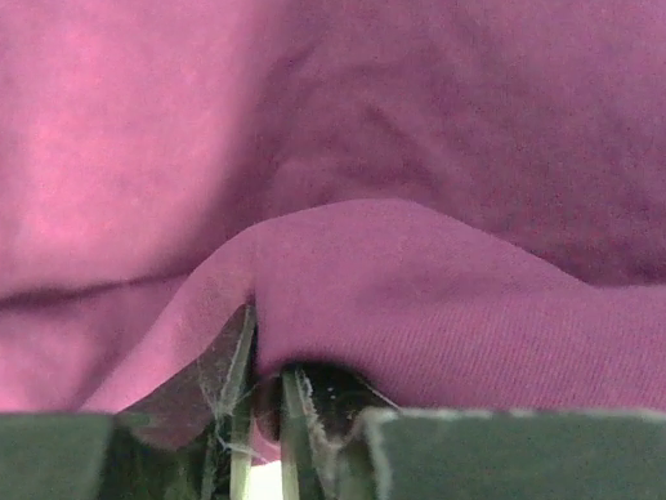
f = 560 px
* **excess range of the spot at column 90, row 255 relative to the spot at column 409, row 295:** 4.3in
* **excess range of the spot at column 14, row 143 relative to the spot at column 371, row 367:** 4.3in
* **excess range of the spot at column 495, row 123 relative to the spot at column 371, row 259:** 4.0in
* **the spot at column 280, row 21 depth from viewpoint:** 8.1in
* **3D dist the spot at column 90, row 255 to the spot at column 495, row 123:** 6.9in
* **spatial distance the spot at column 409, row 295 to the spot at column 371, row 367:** 0.9in
